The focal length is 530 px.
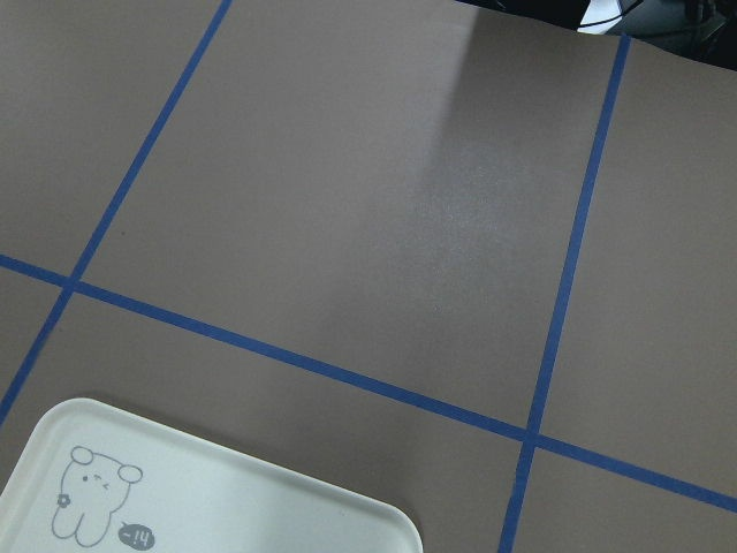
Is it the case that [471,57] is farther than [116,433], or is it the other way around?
[471,57]

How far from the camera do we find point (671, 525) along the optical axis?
0.39 meters

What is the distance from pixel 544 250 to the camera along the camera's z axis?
462 mm

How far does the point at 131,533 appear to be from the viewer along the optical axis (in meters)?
0.39

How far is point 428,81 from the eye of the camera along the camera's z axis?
0.52 metres

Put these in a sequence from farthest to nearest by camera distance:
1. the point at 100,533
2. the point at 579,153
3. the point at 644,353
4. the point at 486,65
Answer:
the point at 486,65 → the point at 579,153 → the point at 644,353 → the point at 100,533

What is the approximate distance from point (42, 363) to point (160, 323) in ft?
0.33

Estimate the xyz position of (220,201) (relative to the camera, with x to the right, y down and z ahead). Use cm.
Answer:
(-13.4, -6.6, 48.0)

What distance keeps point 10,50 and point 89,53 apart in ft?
0.27

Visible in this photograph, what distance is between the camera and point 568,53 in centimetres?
52.8

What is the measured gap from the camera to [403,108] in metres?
0.51

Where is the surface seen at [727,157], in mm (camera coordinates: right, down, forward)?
(331, -108, 489)

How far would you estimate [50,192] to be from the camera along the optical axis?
48.4 centimetres

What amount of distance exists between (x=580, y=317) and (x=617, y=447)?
10.4 cm

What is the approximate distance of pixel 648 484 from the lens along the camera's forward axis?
1.312 ft

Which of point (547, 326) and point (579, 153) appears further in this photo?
point (579, 153)

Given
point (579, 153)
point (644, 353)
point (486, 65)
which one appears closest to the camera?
point (644, 353)

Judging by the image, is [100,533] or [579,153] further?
[579,153]

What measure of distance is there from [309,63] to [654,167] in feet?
1.12

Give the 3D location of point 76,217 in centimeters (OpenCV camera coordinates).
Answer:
(-26.2, -5.2, 47.7)

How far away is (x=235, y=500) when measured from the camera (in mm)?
396

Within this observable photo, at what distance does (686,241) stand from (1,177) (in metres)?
0.62

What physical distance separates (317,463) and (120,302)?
0.703 feet
